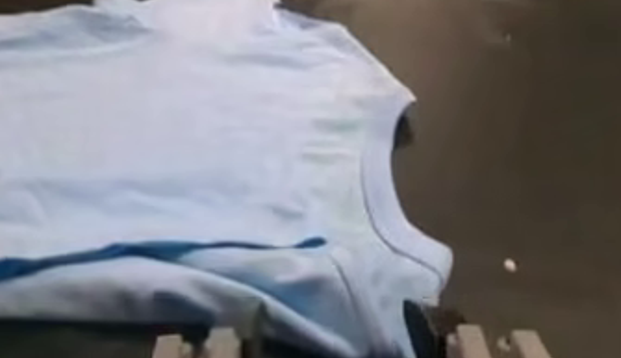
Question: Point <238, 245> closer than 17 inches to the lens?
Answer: yes

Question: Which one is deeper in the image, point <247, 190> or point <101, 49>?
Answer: point <101, 49>

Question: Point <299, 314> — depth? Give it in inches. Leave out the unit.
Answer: 10.0

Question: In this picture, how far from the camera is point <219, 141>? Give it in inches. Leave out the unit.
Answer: 14.1

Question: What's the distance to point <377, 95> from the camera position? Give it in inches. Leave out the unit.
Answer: 15.7

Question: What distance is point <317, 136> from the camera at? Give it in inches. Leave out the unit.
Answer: 14.3

